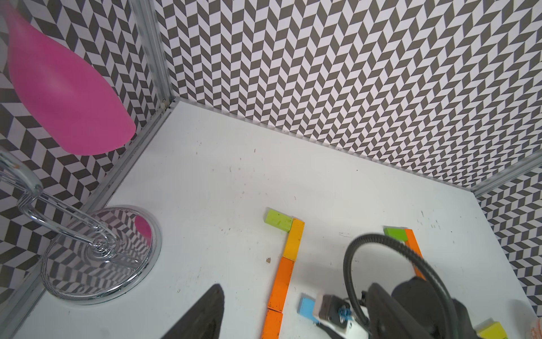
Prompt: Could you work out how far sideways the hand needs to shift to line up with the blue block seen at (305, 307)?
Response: Right: 3.6 centimeters.

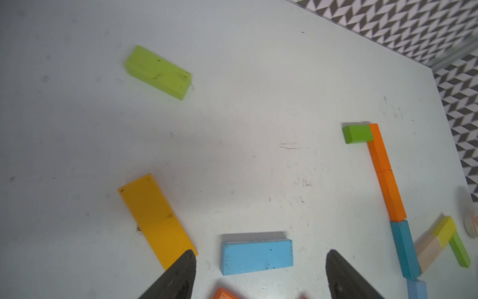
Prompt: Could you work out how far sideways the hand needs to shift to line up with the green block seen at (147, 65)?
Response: Left: 12.0 centimeters.

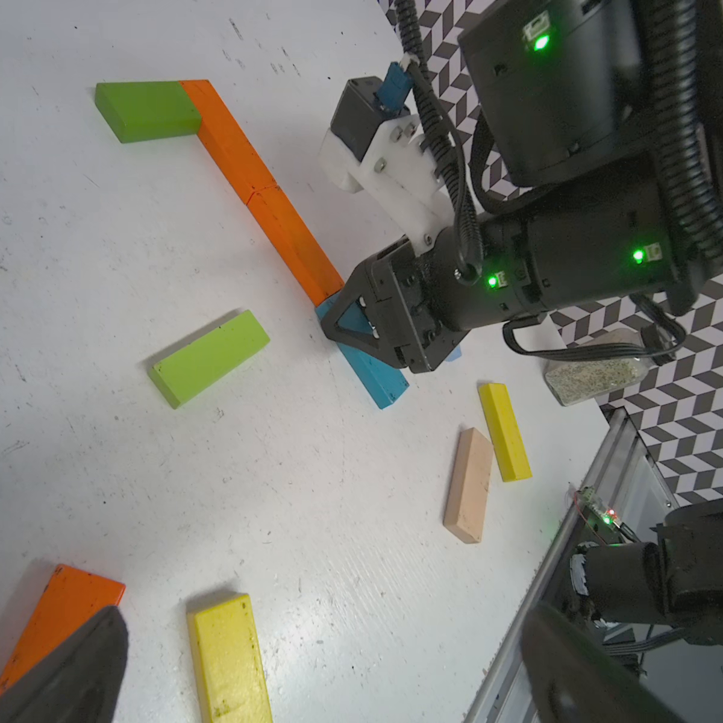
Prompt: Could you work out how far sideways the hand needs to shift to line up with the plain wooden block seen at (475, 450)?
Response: Right: 14.3 centimeters.

